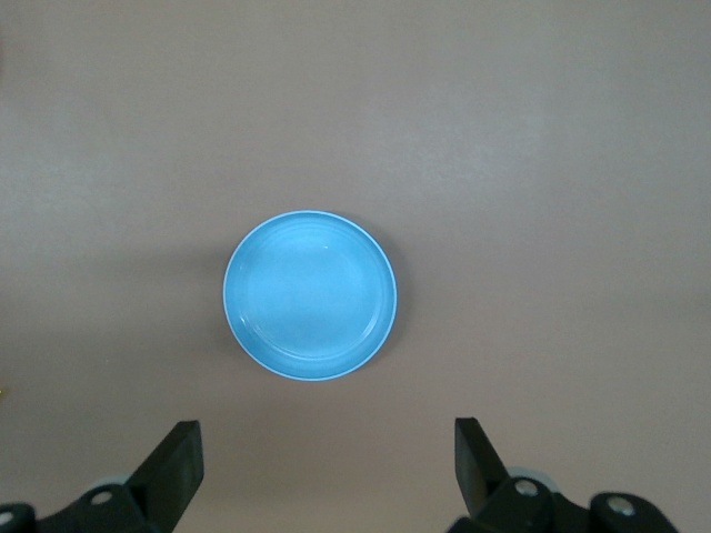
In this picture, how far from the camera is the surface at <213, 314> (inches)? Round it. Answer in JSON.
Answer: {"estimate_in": 20}
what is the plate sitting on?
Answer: the plate is on a plain greyish-beige surface.
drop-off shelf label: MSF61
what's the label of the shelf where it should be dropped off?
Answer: shelf MSF61
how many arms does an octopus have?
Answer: an octopus has eight arms.
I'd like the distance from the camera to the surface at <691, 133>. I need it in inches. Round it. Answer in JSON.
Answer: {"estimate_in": 18}
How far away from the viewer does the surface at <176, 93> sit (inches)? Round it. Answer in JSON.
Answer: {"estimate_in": 19}
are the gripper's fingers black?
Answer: yes, the gripper's fingers are black.
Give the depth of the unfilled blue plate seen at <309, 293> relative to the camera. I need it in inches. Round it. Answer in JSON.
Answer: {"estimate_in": 20}
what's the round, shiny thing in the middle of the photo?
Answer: it's a blue plate.
